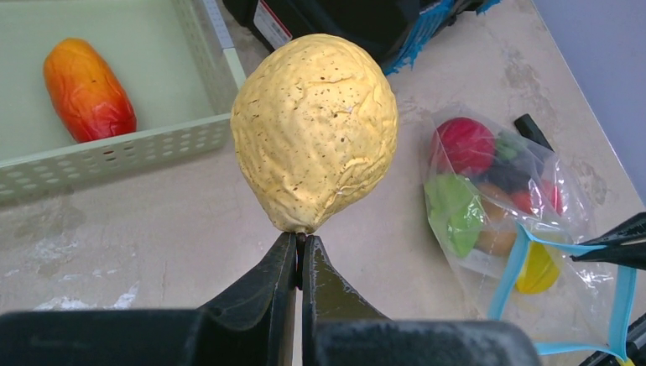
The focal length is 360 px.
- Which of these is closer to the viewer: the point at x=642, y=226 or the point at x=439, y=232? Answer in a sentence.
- Between the point at x=642, y=226 and the point at x=439, y=232, the lens is nearest to the point at x=642, y=226.
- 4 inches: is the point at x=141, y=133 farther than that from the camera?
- yes
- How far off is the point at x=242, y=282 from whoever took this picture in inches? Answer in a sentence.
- The distance between the lens and the point at x=242, y=282 is 3.6 inches.
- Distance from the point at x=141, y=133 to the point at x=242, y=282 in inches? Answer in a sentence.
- Going straight from the point at x=242, y=282 to the point at x=141, y=133 covers 8.4 inches.
